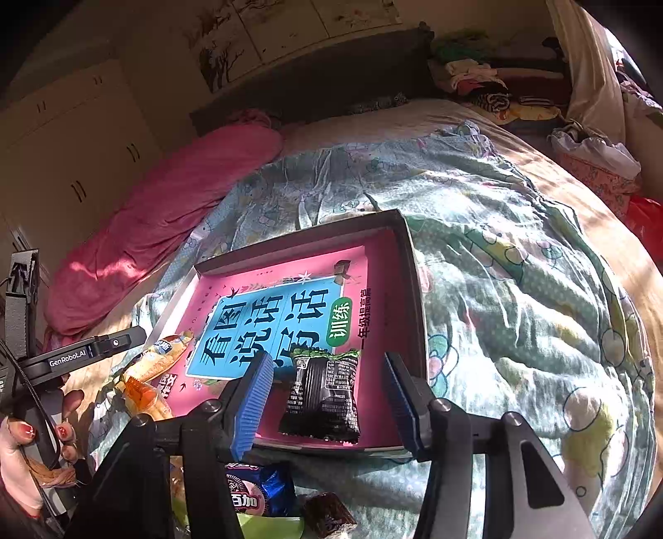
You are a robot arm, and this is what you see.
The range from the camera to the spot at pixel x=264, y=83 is 152.8 cm.
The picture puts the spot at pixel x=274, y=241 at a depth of 30.7 cm.
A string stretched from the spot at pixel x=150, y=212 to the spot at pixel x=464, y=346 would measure 78.7 cm.
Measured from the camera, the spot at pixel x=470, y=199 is 28.9 cm away.
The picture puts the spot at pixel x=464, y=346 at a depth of 16.1 cm.
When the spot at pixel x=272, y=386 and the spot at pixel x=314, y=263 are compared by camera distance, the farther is the spot at pixel x=314, y=263.
